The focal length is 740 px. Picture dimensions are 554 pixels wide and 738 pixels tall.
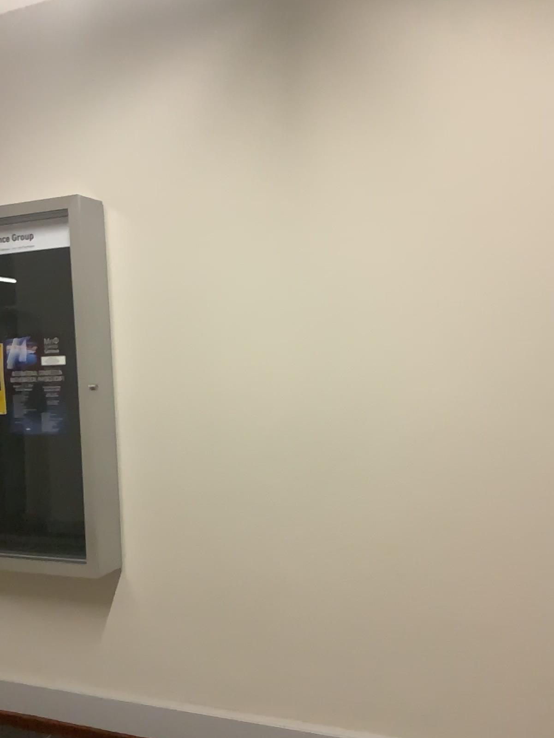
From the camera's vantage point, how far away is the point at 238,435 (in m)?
2.77

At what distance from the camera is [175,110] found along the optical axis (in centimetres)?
282

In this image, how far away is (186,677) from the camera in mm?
2896

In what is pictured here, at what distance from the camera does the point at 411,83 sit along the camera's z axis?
2.47 m

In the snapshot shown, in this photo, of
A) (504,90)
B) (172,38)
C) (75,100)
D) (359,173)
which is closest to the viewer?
(504,90)

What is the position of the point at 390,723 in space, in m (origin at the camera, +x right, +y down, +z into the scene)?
(0.39, 1.23, 2.59)

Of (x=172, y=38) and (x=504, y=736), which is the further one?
(x=172, y=38)

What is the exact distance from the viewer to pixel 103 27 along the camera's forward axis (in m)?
2.93

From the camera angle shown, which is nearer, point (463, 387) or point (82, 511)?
point (463, 387)

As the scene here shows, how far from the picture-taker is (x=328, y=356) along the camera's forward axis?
2.62 metres

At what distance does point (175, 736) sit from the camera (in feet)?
9.46

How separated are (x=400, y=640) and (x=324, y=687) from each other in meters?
0.35

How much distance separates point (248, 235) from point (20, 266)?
3.31 ft

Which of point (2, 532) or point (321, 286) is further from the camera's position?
point (2, 532)

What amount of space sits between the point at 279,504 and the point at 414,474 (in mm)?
517

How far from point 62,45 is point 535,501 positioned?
8.29 ft

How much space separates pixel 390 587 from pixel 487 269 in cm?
113

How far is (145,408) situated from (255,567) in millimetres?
753

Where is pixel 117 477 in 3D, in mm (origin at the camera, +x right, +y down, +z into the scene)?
(-646, 439, 2979)

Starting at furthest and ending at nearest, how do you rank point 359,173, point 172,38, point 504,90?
point 172,38 → point 359,173 → point 504,90

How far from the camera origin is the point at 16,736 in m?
3.06

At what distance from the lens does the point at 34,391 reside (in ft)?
9.98

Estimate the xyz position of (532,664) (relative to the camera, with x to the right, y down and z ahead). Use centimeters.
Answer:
(82, 95, 239)
